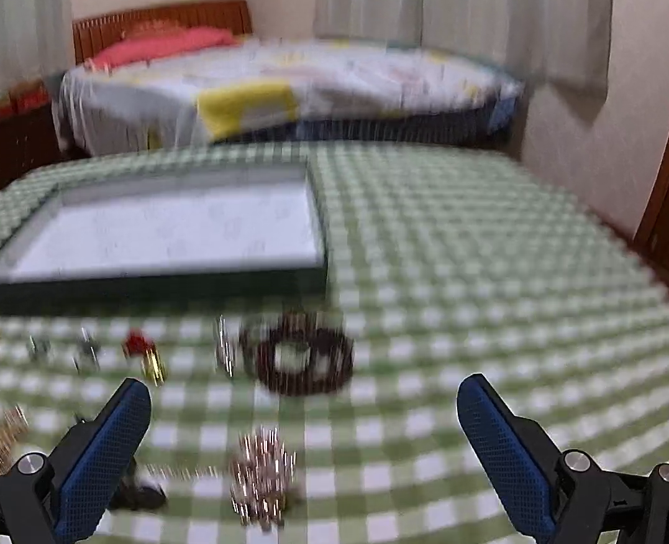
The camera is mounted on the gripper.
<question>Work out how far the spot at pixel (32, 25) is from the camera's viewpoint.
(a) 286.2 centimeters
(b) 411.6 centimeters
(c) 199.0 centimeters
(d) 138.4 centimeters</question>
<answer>(d)</answer>
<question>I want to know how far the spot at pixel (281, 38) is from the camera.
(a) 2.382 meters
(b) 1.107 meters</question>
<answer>(a)</answer>
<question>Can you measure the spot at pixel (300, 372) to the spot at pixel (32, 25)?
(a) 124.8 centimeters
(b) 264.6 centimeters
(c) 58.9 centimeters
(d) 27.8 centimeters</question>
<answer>(b)</answer>
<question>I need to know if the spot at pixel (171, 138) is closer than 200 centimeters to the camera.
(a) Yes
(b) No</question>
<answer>(a)</answer>
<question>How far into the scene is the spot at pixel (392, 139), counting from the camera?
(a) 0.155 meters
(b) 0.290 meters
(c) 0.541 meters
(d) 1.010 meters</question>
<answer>(d)</answer>
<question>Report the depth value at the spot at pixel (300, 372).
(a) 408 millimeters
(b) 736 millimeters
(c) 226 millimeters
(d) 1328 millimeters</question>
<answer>(c)</answer>
